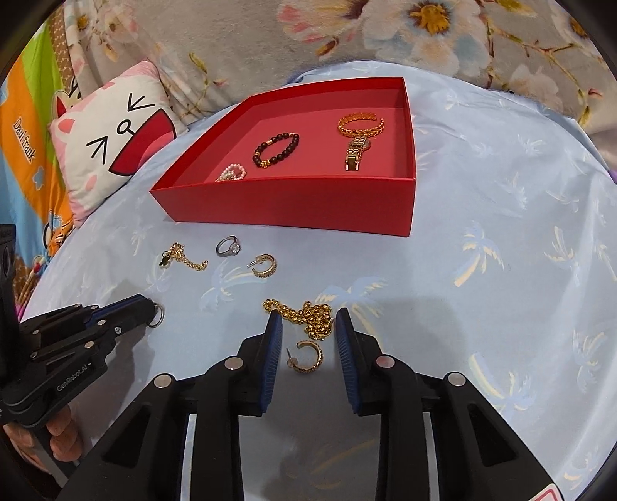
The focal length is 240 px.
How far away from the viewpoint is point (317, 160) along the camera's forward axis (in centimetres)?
23.1

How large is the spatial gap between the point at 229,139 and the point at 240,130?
0.032 meters

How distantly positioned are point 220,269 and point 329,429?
13.2cm

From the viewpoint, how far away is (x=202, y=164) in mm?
260

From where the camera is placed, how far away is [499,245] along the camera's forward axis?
12.9 centimetres

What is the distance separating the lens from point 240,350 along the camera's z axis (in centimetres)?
8.9

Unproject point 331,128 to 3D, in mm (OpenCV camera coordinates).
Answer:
(27, -164, 267)

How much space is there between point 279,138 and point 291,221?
165mm

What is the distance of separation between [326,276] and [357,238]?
0.036 metres

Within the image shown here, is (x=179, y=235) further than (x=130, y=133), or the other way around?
(x=130, y=133)

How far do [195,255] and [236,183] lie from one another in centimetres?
7.6

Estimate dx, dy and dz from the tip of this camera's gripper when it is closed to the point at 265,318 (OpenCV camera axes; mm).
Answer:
(-28, -1, 9)

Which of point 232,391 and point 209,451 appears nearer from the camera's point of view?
point 209,451

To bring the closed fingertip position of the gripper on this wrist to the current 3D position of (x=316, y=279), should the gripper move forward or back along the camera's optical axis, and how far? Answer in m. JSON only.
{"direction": "forward", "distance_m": 0.018}

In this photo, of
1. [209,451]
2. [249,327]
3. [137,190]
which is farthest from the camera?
[137,190]

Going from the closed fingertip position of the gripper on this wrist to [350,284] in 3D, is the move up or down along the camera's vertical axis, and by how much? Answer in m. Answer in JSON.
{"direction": "up", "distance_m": 0.022}

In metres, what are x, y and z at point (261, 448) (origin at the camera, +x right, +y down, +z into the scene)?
(-0.024, 0.094, 0.089)

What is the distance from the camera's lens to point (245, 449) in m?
0.089

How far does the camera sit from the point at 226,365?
0.076 m

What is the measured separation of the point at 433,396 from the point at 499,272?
0.105 m

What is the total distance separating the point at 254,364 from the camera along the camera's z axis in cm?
8.1

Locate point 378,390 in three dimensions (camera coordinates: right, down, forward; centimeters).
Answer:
(2.2, 4.3, 6.7)

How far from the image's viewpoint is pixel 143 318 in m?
0.143

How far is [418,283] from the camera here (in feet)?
0.427

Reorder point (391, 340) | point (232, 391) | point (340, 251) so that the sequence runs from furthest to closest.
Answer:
point (340, 251), point (391, 340), point (232, 391)

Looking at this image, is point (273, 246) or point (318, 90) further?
point (318, 90)

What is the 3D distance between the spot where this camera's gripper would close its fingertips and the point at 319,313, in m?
0.008
